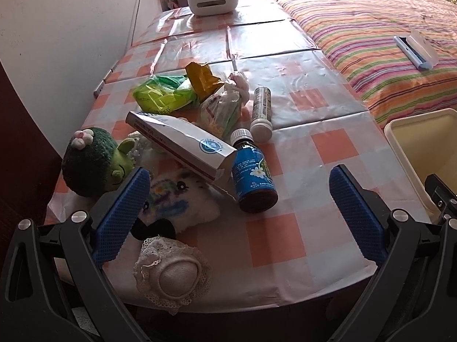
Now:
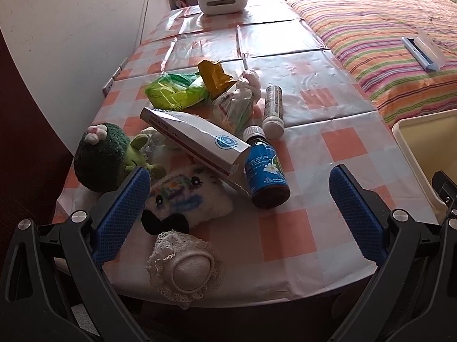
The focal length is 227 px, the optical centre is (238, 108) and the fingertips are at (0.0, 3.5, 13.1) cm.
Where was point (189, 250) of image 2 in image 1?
[175, 256]
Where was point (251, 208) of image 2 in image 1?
[238, 212]
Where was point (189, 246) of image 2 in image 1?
[174, 252]
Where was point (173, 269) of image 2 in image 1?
[159, 275]
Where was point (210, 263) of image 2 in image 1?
[197, 269]
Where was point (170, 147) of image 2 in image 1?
[157, 150]
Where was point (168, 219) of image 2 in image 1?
[154, 225]
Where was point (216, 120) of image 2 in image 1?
[203, 123]
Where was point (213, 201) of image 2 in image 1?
[199, 206]
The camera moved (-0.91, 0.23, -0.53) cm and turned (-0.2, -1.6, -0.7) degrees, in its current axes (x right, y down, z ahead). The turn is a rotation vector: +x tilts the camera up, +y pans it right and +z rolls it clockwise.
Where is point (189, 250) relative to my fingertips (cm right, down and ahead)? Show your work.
Same point in image 1: (175, 256)
Lens distortion: too large to triangulate
Depth by eye ≈ 17.5 cm
Right of the camera ≈ -4.5 cm
Down from the camera ≈ 13.2 cm
Offset = (right, down, depth) - fingertips = (-4.5, 13.2, 17.5) - (0.0, 3.5, 13.1) = (-4.5, 9.7, 4.4) cm
Would closing now pinch that exact spot? no
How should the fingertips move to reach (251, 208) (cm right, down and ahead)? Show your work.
Same point in image 1: (238, 212)
Lens distortion: small
Corrected for the turn = (238, 212) rotated by (0.2, 1.6, 0.7) degrees = (243, 211)
Parallax in x = 243 - 251 = -8 px, too small to triangulate
Depth by eye ≈ 24.9 cm
Right of the camera ≈ 1.5 cm
Down from the camera ≈ 11.8 cm
Offset = (right, down, depth) - fingertips = (1.5, 11.8, 24.9) - (0.0, 3.5, 13.1) = (1.5, 8.3, 11.8) cm
Would closing now pinch that exact spot? no
